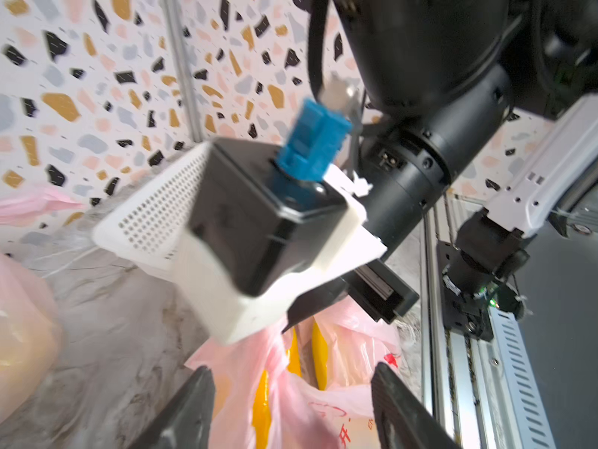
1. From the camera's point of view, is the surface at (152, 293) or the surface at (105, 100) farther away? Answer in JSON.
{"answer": "surface at (105, 100)"}
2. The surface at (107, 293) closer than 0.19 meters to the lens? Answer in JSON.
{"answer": false}
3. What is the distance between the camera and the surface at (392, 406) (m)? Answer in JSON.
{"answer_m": 0.07}
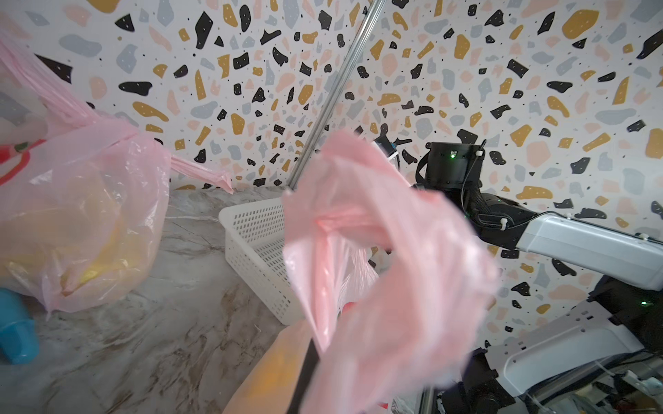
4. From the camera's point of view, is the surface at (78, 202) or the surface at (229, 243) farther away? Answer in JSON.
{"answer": "surface at (229, 243)"}
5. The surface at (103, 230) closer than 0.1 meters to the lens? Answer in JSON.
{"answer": false}
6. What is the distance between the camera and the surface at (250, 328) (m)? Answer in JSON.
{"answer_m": 0.41}
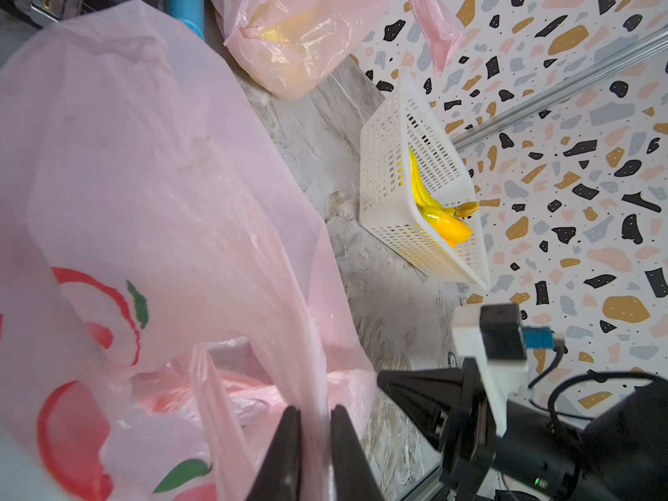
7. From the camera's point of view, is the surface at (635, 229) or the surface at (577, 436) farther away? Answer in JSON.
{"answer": "surface at (635, 229)"}
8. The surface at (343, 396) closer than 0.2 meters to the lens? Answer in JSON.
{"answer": false}
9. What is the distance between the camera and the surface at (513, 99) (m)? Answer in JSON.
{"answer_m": 0.75}
